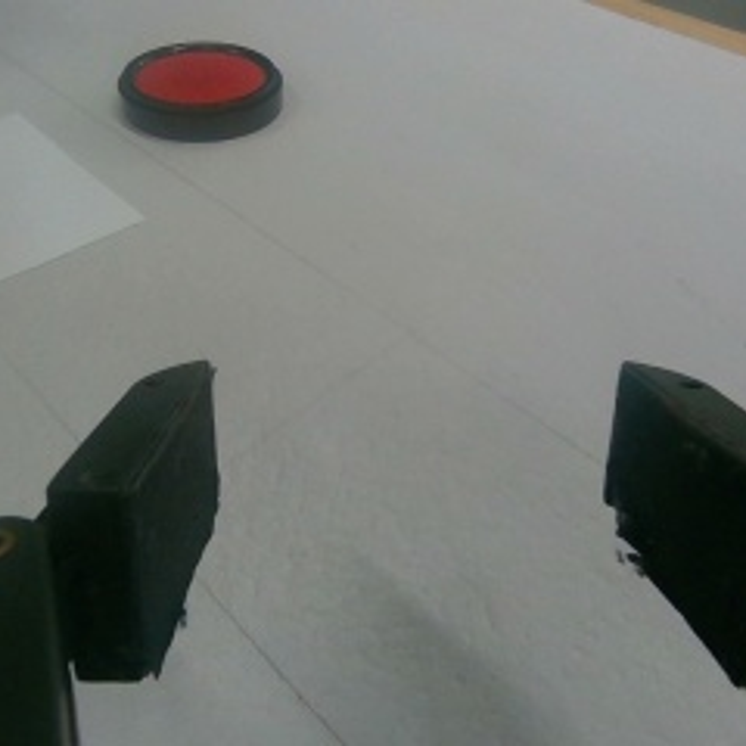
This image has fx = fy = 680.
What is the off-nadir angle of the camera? 43 deg
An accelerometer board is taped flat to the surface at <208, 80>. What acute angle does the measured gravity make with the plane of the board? 88 deg
